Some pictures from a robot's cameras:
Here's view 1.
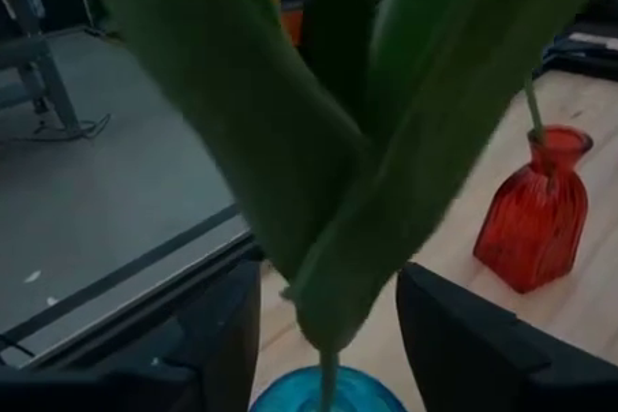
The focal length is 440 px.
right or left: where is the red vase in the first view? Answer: Right.
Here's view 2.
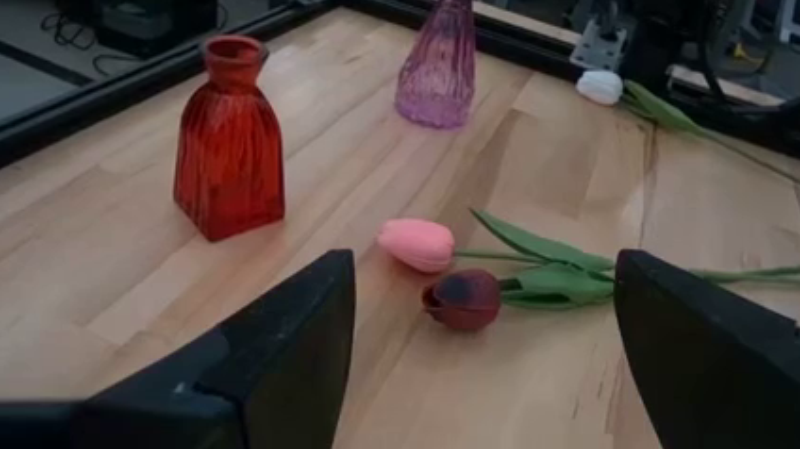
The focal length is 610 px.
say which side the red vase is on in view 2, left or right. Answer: Left.
